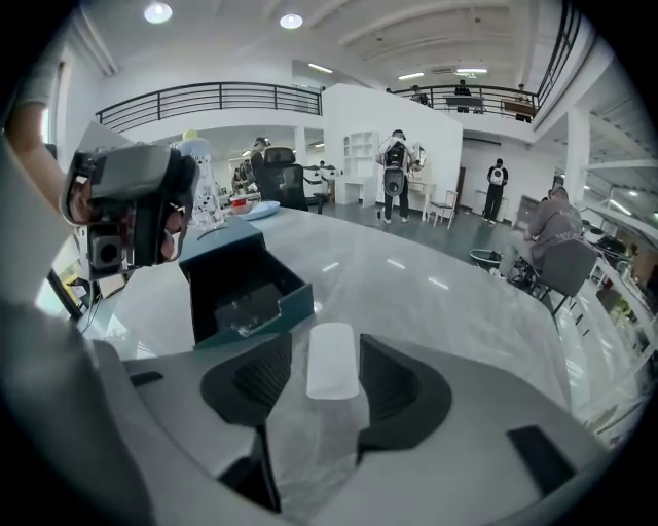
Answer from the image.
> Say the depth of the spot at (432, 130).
approx. 2.27 m
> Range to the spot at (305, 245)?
approx. 0.36 m
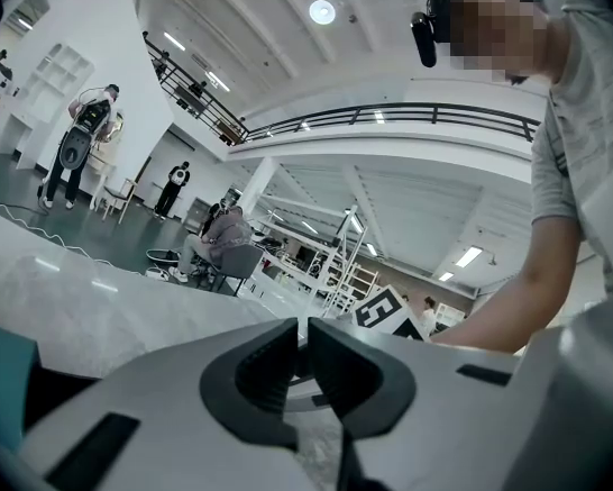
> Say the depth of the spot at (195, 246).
approx. 1.70 m
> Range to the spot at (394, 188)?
approx. 2.64 m
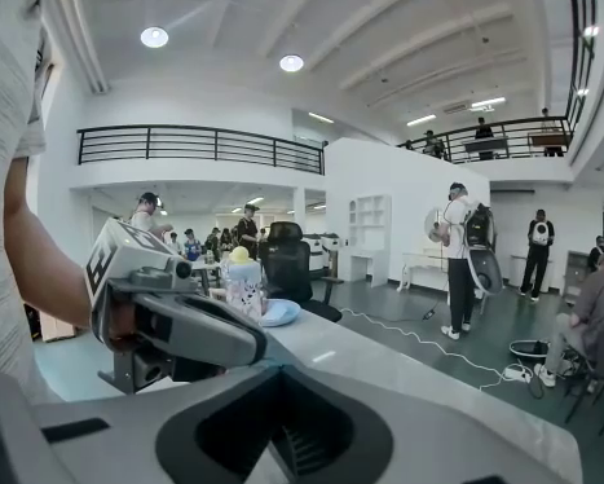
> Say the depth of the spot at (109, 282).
approx. 0.11 m
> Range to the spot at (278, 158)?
approx. 5.08 m
